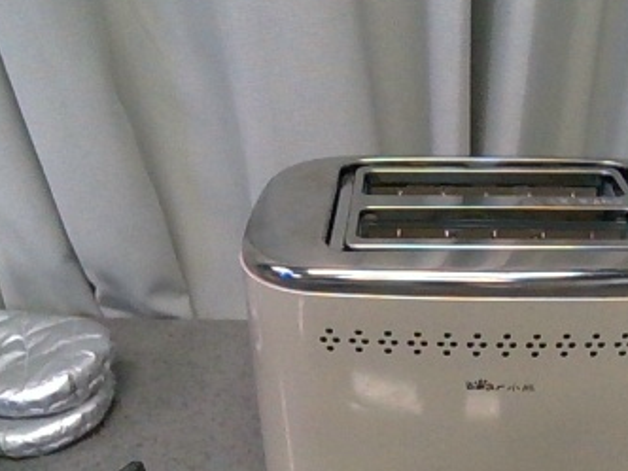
Of pixel column 379, row 152 and pixel column 292, row 360, the more remote from the camera is pixel column 379, row 152.
Looking through the camera, pixel column 398, row 279 is about 32.4cm away.
The estimated depth of pixel column 61, row 4 from the camera is 53.3cm.
Seen from the camera, pixel column 413, row 220 lies at a depth of 38.3cm.
Measured point to point, pixel column 398, row 279 and pixel column 379, row 152 are 27.8cm apart.
Measured point to point, pixel column 17, row 445 and pixel column 436, row 86 are 38.1cm apart.
From the look of it, pixel column 17, row 445 is 49.2cm from the camera.
The distance from the camera to pixel column 436, row 86 is 56.5cm.
